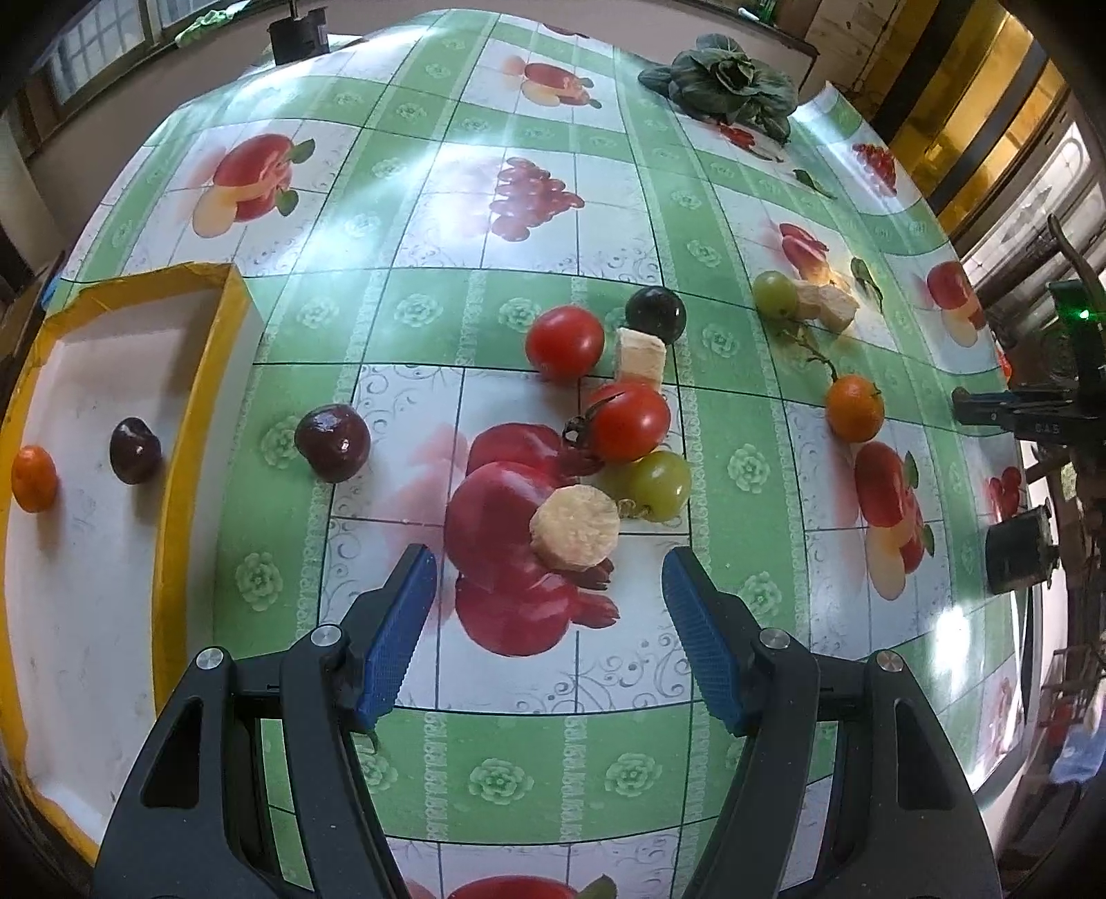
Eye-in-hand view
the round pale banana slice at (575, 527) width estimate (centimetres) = 3.2
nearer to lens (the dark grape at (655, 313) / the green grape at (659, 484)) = green grape
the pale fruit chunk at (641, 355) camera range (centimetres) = 16.1
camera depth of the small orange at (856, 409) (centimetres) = 17.4
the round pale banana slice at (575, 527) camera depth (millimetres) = 145
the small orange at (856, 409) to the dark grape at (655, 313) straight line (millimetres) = 115
